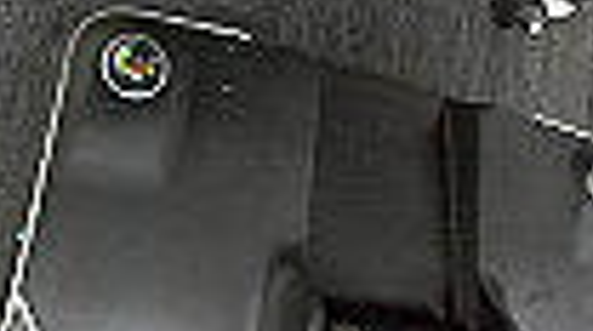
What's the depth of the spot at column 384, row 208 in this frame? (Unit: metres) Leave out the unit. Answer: 0.530
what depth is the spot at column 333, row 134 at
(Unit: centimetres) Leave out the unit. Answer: 52.9
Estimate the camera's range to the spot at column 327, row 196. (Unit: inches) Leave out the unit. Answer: 19.9
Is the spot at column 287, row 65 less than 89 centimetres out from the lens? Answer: Yes.
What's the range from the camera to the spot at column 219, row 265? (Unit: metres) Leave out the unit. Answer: 0.414
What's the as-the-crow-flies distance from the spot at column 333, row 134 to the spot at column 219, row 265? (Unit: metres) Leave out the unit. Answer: 0.190
